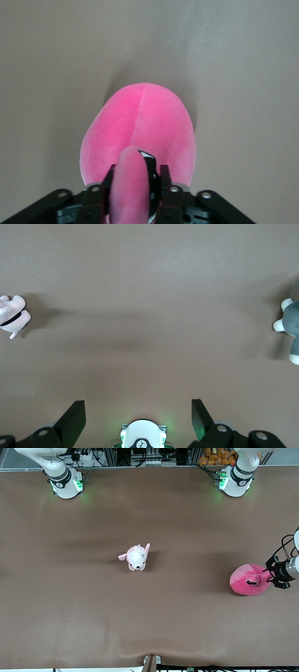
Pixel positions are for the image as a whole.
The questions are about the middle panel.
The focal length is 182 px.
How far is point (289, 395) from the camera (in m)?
0.688
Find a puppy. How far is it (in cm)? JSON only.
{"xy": [11, 315], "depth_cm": 54.7}
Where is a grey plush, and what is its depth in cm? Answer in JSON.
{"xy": [290, 329], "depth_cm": 55.8}
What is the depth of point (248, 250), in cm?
55.2
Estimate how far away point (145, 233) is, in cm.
54.7
